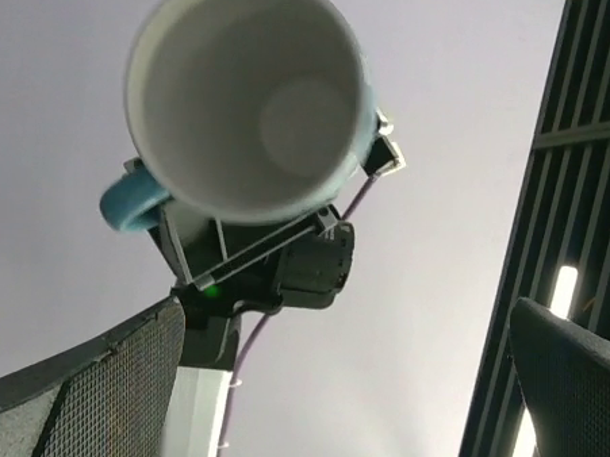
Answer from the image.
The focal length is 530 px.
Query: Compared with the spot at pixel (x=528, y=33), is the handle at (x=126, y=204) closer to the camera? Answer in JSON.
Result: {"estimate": true}
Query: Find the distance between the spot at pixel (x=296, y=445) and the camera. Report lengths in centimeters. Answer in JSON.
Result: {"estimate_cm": 84.9}
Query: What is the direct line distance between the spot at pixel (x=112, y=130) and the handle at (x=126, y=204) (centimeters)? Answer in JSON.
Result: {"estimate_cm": 64.4}
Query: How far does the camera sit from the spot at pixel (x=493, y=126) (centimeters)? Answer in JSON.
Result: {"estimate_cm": 87.2}
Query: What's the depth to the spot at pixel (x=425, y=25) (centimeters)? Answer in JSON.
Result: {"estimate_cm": 85.1}
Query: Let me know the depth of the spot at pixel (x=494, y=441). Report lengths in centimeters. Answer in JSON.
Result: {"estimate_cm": 222.6}
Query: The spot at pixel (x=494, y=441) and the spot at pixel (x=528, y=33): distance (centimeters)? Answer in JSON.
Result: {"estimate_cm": 190.8}
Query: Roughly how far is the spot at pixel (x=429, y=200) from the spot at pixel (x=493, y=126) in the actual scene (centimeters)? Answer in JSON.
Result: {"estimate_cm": 16.8}
